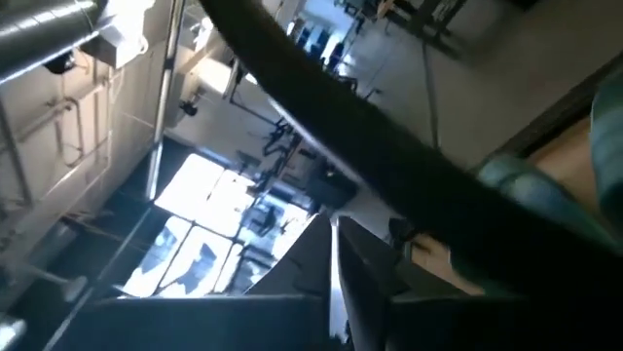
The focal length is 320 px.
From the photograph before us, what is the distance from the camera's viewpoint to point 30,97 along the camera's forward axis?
92.53 inches

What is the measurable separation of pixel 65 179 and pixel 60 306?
4.045 feet

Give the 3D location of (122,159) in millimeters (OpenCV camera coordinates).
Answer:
(-2354, -201, 3943)

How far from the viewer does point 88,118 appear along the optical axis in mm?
3095

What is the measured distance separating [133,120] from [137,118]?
3.83 inches

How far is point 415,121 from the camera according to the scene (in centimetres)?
293.7

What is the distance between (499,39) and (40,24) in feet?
9.614

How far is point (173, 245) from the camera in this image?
3884 mm

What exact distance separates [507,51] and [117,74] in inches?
137.13

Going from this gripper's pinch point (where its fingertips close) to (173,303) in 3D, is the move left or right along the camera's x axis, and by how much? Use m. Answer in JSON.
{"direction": "left", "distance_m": 0.026}

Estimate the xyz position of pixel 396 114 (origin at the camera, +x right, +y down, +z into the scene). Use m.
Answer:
(0.901, -0.635, 3.311)

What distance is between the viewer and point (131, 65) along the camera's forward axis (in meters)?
3.326

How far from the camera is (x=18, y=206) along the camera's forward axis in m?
2.588

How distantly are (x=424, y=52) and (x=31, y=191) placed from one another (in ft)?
12.904

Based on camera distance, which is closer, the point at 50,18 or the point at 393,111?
the point at 50,18

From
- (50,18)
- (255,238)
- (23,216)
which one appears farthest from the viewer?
(255,238)

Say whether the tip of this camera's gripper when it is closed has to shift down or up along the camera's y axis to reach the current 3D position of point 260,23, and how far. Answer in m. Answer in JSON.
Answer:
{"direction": "up", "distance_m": 0.046}

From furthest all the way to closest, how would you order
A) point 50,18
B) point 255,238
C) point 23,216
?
point 255,238 → point 23,216 → point 50,18

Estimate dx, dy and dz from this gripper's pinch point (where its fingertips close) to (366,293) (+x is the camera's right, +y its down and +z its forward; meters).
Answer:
(0.002, 0.008, -0.039)

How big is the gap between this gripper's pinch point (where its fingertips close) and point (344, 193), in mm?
3657

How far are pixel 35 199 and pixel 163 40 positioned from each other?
206.7 centimetres

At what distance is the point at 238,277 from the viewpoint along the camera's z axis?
156.85 inches

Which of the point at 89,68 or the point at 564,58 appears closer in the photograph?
the point at 564,58

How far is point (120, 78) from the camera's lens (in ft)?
10.694

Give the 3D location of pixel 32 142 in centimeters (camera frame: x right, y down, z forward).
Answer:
(-224.9, -26.4, 254.0)

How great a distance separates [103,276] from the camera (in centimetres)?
347.6
